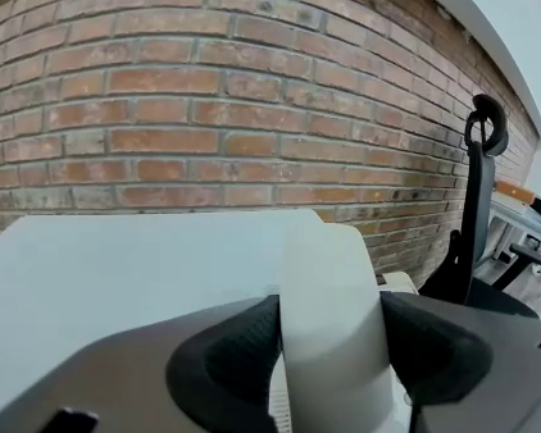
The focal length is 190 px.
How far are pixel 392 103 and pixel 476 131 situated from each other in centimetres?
53.2

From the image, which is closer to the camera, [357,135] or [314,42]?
[314,42]

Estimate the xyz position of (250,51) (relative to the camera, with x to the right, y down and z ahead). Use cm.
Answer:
(-5.8, -31.7, 31.4)

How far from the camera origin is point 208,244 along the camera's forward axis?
372 mm

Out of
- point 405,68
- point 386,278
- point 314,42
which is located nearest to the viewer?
point 386,278

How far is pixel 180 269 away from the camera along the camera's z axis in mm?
315

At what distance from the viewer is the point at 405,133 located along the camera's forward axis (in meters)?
0.444

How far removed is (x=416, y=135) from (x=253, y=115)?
488 millimetres

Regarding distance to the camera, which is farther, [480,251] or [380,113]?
[480,251]

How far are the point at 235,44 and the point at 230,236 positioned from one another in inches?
14.81

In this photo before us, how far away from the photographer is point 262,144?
1.331 ft

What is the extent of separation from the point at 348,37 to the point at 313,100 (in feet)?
0.584

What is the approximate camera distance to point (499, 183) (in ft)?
2.036

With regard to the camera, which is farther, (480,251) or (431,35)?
(480,251)

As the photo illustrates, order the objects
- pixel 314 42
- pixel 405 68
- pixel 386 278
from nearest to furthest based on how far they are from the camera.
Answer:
1. pixel 386 278
2. pixel 314 42
3. pixel 405 68

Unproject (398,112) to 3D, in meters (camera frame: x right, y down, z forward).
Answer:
(0.338, -0.293, 0.409)

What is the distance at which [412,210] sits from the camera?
1.933 feet

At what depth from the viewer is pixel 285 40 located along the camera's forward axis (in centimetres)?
30.8

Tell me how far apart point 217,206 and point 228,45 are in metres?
0.337

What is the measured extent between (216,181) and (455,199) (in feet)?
3.210

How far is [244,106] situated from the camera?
36.5 cm

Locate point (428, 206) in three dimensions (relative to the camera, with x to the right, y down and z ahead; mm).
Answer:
(624, -30, 602)

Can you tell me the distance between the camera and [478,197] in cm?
26.0
